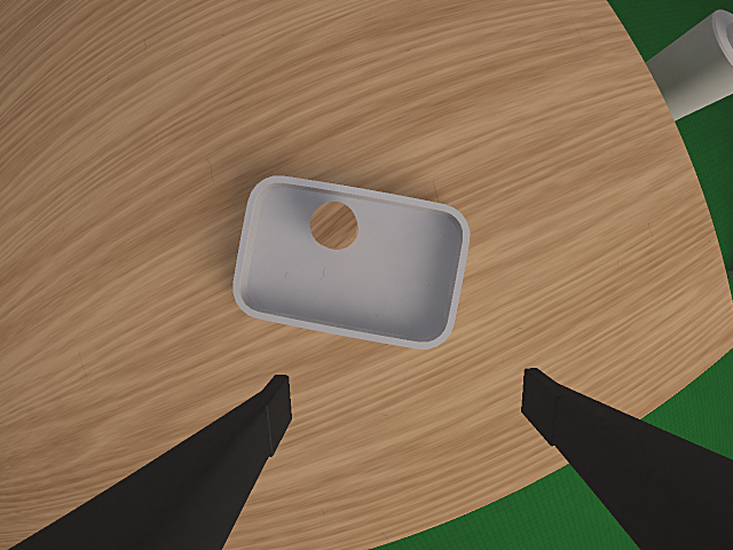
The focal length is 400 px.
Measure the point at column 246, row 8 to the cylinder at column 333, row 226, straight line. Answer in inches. I'd say 8.3in.
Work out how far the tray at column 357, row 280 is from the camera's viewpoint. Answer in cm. It's roughly 27.2cm from the lens.
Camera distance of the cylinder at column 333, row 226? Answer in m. It's about 0.245m away.
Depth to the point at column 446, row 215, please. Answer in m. Somewhere near 0.267m.
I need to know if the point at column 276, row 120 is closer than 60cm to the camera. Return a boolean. True
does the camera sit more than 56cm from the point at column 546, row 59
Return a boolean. False
